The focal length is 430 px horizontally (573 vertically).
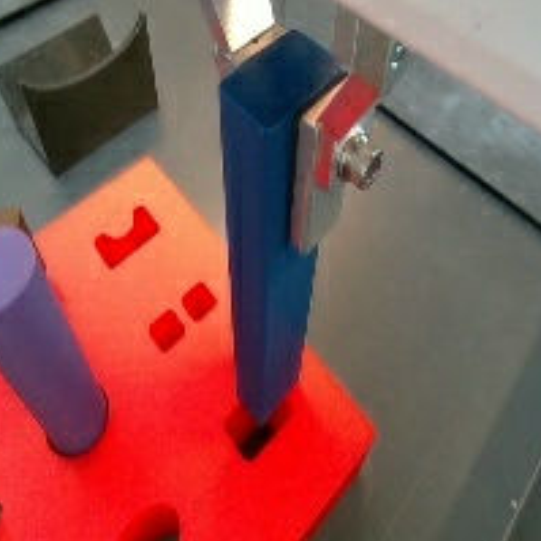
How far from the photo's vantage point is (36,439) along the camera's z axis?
226 millimetres

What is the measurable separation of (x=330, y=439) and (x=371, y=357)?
93mm

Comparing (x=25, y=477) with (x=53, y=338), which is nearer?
(x=53, y=338)

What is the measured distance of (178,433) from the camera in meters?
0.232

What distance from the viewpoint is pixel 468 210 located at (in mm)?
389

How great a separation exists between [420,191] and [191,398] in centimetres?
26.5

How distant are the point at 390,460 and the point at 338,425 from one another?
0.211 ft

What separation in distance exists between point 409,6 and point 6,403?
0.255 meters

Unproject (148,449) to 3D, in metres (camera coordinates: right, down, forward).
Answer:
(-0.066, 0.073, 0.227)

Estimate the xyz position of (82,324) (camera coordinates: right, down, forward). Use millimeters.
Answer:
(-117, 26, 261)

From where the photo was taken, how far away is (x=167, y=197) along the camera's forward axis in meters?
0.315

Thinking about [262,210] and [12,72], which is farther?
[12,72]

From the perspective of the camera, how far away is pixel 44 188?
0.385 meters

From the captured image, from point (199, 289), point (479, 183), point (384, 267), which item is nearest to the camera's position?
point (199, 289)

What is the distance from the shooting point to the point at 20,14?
0.520 metres

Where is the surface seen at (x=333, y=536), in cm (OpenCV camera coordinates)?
(3.8, 12.2, 25.6)

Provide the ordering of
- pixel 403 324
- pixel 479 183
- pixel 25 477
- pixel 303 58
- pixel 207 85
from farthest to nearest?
pixel 207 85
pixel 479 183
pixel 403 324
pixel 25 477
pixel 303 58

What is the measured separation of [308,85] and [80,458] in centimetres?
19.0

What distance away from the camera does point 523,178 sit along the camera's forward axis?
0.386 meters

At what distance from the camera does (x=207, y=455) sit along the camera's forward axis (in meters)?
0.227

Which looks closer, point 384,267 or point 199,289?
point 199,289

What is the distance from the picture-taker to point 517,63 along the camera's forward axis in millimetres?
63

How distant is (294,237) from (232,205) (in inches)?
0.90
